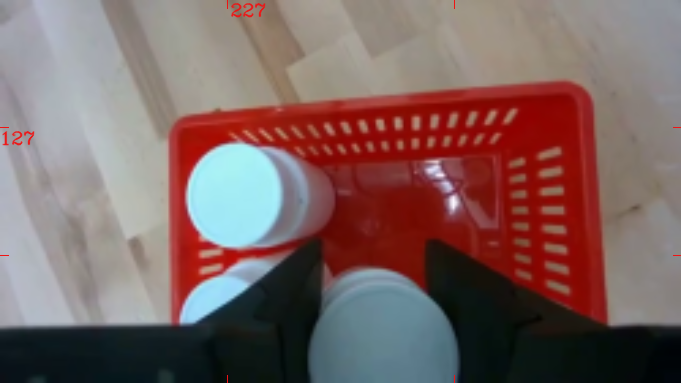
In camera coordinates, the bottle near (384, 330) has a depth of 0.07 m.
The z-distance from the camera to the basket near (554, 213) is 0.13 m.
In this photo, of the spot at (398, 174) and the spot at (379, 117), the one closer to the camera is the spot at (379, 117).
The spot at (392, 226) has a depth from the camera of 0.17 m.
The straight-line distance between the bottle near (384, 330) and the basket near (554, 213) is 0.09 m.
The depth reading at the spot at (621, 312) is 0.16 m.
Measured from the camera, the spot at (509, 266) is 0.16 m away.
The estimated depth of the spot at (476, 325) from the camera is 0.07 m.
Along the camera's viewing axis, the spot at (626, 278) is 0.16 m out.
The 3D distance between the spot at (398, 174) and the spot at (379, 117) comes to 0.05 m.
